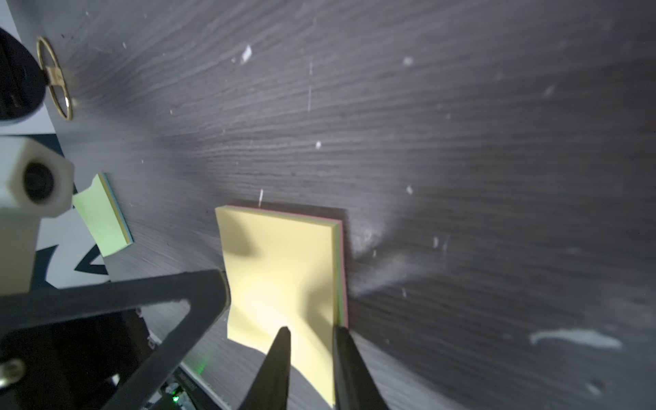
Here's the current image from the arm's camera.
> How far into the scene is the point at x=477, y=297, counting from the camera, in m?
0.069 m
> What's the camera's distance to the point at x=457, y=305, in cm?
7.2 cm
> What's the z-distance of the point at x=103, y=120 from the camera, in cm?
20.3 cm
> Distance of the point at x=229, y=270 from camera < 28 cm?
yep
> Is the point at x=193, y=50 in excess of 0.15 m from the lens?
nope
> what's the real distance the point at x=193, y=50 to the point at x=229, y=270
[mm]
106 mm
